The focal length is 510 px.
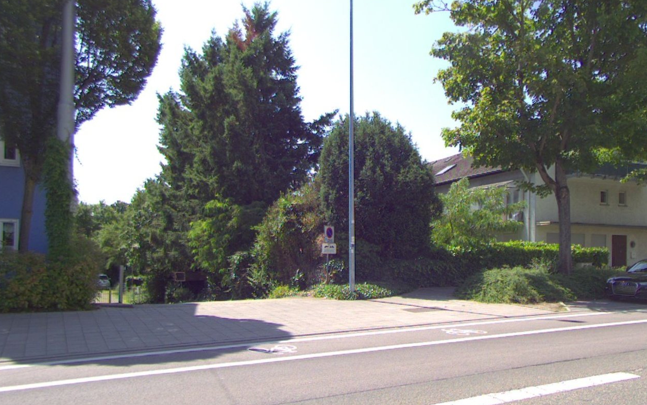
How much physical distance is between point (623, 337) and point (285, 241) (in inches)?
607

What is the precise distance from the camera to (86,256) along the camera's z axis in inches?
492

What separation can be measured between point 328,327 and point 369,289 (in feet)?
19.1

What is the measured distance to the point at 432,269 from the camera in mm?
19978

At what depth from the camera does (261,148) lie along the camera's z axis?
31.1m

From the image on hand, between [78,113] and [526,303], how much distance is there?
43.5 feet

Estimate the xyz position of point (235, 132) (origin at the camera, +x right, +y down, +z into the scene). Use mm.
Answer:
(-4795, -3614, 28326)

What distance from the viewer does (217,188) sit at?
28742 millimetres

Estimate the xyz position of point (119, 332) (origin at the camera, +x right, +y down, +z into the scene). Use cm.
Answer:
(-378, 232, 943)

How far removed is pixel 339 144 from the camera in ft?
62.2

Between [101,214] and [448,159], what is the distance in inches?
1662

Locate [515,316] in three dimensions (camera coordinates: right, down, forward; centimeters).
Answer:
(455, 258, 1168)

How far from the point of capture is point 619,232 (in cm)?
3213

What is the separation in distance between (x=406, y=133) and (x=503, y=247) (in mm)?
6564

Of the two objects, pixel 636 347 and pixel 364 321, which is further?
pixel 364 321

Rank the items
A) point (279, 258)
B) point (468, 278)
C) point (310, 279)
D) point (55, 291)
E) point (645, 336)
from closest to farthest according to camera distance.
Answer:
point (645, 336), point (55, 291), point (468, 278), point (310, 279), point (279, 258)

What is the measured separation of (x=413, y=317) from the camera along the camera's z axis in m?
11.6

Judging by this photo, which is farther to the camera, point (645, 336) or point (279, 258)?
point (279, 258)

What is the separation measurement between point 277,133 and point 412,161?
50.8 feet

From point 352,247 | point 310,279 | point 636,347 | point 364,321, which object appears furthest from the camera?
point 310,279

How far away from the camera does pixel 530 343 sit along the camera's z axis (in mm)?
7825

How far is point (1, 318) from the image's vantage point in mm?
10306

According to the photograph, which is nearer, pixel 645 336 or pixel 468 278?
pixel 645 336
